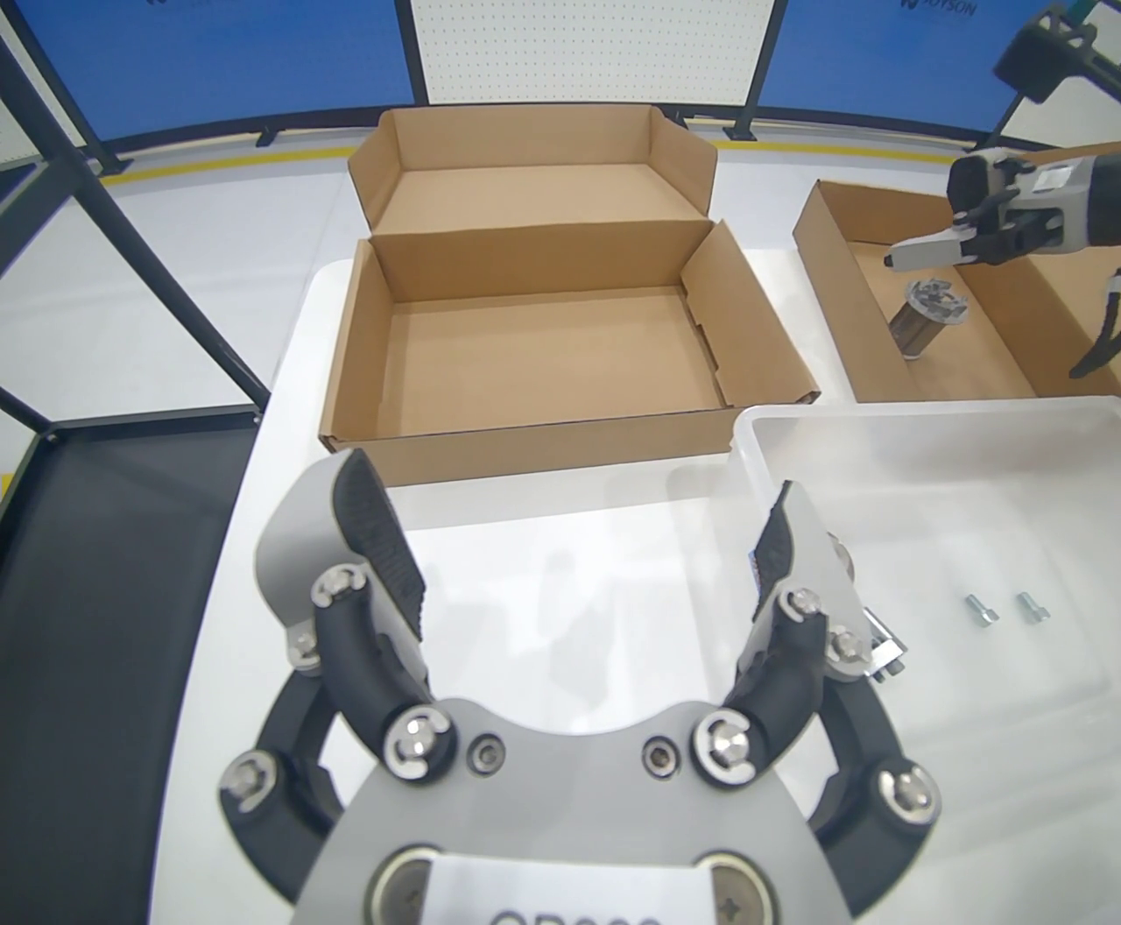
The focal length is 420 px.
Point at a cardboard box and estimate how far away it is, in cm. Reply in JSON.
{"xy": [550, 303], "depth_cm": 41.0}
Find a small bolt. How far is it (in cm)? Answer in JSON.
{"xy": [978, 608], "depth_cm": 27.2}
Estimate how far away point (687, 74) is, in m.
1.512
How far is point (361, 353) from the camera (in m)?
0.305
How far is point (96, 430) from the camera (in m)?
0.525
